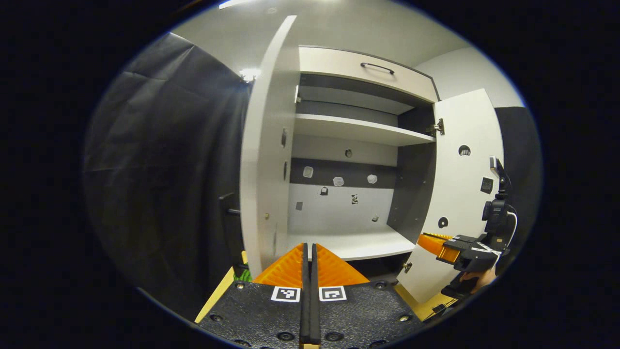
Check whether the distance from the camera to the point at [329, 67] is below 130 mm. No
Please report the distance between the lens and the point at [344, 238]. 51 cm
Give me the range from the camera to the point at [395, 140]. 49 cm
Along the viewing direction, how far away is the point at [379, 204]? 64 cm
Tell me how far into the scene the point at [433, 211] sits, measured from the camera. 35 cm
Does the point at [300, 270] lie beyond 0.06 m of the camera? Yes
